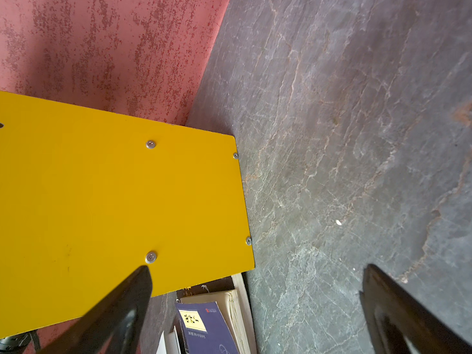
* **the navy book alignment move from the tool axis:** Left 6.7 centimeters, down 27.6 centimeters.
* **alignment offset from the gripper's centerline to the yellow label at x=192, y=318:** Left 9.7 centimeters, down 28.8 centimeters.
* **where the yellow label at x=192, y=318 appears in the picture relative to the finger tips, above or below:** Below.
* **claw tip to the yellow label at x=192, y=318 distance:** 33.5 centimeters.
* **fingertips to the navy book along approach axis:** 11.5 centimeters.
